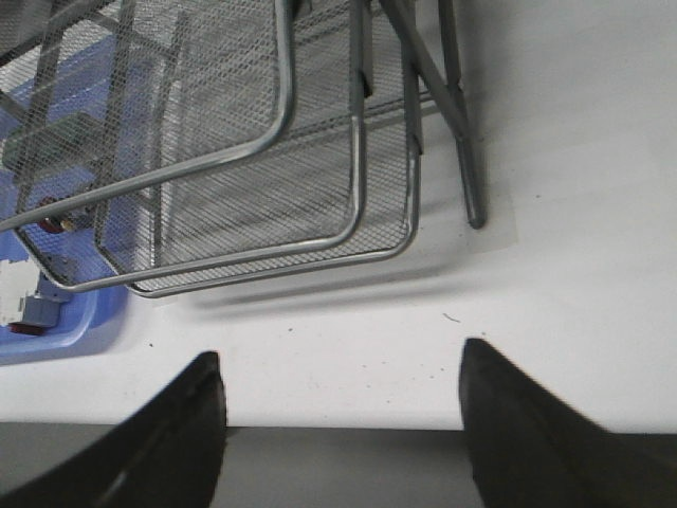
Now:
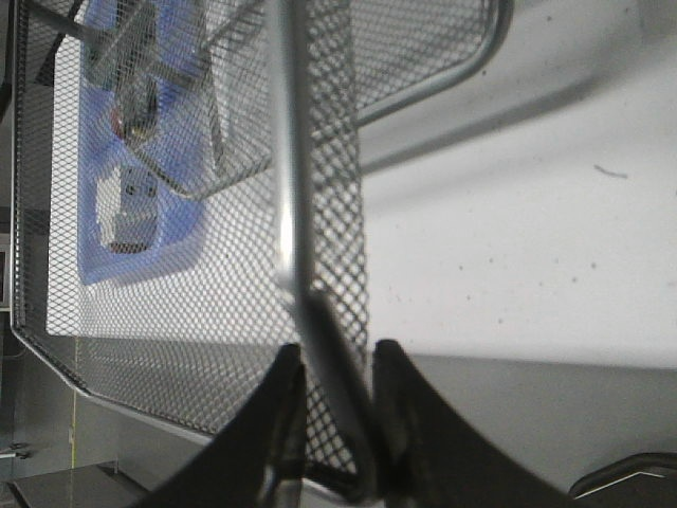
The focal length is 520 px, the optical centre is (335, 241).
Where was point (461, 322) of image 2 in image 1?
[360, 401]
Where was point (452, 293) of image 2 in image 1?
[355, 382]
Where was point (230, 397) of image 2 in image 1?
hidden
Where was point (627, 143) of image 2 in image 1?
[460, 303]
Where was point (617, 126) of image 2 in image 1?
[455, 293]
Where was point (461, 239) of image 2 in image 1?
[364, 347]
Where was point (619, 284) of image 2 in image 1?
[454, 379]
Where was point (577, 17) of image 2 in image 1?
[437, 231]
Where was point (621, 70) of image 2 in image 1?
[458, 264]
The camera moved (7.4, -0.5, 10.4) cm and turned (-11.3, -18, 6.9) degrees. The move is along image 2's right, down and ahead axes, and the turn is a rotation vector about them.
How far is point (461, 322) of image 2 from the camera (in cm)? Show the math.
Same point in image 1: (360, 401)
Lens distortion: small
Without the rotation = (360, 401) rotated by (11.3, 18, -6.9) degrees = (542, 286)
Disparity in x = 542 - 461 = 81 px
Pixels from centre = 542 - 335 = 207 px
Depth = (focal length × move right - pixels from centre × move ahead) / disparity = (520 × 7.4 - 207 × 10.4) / 81 = (3848 - 2152.8) / 81 = 1695.2 / 81 = 20.9 cm
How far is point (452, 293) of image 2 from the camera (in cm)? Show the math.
Same point in image 1: (355, 382)
Lens distortion: small
Without the rotation = (355, 382) rotated by (11.3, 18, -6.9) degrees = (535, 268)
Disparity in x = 535 - 452 = 83 px
Pixels from centre = 535 - 335 = 200 px
Depth = (focal length × move right - pixels from centre × move ahead) / disparity = (520 × 7.4 - 200 × 10.4) / 83 = (3848 - 2080) / 83 = 1768 / 83 = 21.3 cm
